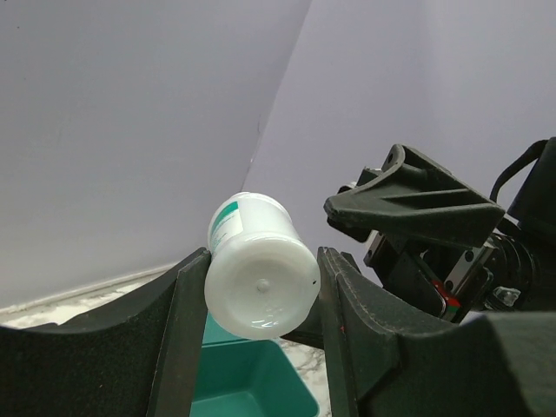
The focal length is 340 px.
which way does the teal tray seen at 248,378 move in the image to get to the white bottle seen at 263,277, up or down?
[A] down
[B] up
B
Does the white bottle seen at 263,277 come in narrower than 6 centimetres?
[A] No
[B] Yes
B
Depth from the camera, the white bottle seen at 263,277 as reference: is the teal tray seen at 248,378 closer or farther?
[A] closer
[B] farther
B
